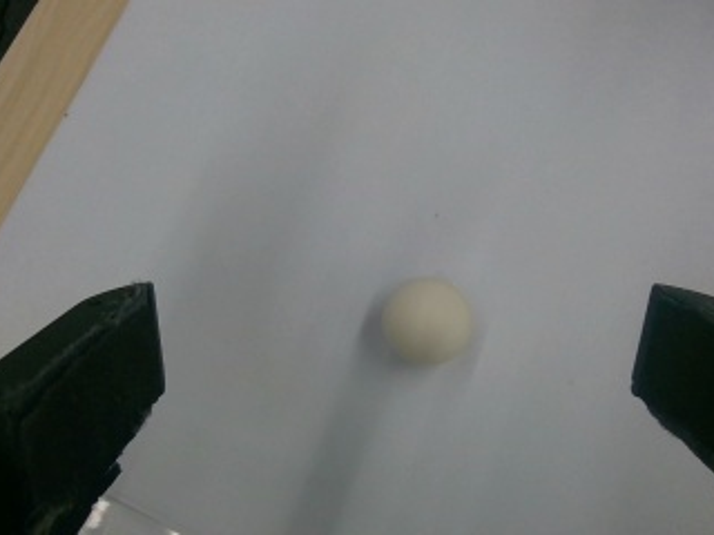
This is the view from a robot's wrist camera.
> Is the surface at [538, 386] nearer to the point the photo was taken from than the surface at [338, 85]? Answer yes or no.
Yes.
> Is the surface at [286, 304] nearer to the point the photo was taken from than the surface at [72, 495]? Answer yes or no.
No.
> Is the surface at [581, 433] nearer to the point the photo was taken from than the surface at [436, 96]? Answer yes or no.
Yes.
